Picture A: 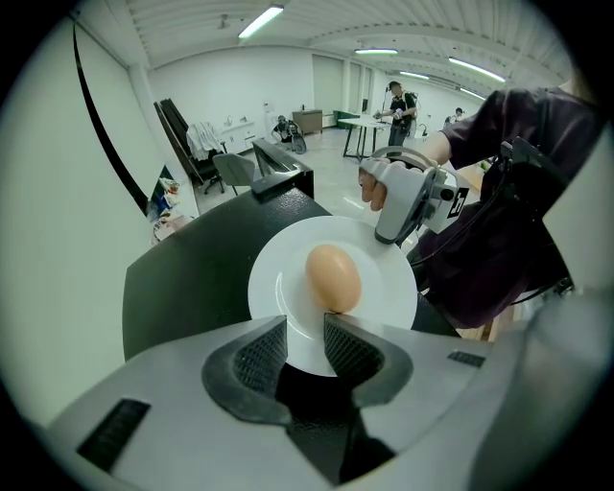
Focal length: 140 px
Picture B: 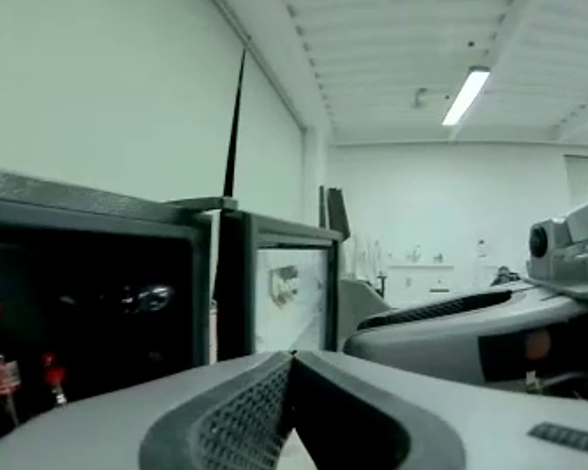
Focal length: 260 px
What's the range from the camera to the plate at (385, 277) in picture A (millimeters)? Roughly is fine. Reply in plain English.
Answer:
It's roughly 135 millimeters from the lens.
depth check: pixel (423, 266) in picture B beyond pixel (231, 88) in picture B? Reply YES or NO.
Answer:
YES
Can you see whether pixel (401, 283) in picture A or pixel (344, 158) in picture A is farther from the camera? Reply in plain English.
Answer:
I'd go with pixel (344, 158) in picture A.
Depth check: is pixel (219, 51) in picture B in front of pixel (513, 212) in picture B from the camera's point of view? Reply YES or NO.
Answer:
YES
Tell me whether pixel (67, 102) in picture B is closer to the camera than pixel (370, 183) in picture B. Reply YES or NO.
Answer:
YES
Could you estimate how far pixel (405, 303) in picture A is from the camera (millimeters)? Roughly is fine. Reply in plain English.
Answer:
Somewhere near 121 millimeters.
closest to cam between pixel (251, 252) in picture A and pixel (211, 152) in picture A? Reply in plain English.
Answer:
Pixel (251, 252) in picture A, by the look of it.
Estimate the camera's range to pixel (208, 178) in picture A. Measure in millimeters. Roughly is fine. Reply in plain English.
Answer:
Around 2620 millimeters.
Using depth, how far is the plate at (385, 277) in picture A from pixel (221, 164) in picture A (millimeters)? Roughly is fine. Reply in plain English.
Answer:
Straight line: 1729 millimeters.
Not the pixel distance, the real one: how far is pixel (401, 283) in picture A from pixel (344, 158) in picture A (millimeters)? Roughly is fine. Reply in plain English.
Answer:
Approximately 3434 millimeters.
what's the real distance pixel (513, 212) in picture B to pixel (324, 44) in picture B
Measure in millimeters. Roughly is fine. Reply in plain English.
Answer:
Close to 3889 millimeters.
